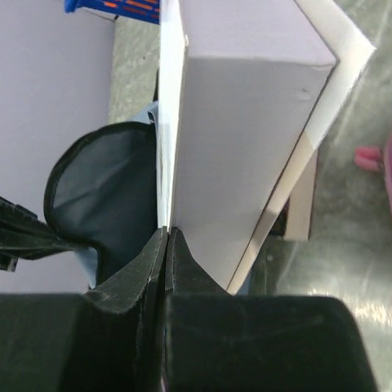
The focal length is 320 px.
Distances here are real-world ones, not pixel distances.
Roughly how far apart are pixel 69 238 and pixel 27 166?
51.0 centimetres

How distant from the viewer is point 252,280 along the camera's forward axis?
0.388m

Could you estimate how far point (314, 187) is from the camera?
0.329m

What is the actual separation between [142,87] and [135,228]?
415 millimetres

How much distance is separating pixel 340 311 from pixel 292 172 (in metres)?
0.088

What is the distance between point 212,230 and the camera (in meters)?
0.149

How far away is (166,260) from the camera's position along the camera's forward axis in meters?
0.104

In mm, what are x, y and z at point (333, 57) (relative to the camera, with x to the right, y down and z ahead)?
(37, -38, 88)

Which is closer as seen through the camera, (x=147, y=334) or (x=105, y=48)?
(x=147, y=334)

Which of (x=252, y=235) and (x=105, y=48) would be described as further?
(x=105, y=48)

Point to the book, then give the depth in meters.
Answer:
(240, 123), 0.100 meters

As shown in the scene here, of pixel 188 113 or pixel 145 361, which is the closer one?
pixel 145 361

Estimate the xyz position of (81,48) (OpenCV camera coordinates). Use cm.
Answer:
(-31.5, -40.8, 86.7)

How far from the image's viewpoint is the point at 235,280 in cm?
19.6

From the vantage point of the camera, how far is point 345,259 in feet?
0.974

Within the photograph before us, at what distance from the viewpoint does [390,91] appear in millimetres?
277

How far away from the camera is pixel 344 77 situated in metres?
0.087

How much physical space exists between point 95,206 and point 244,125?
0.296 m
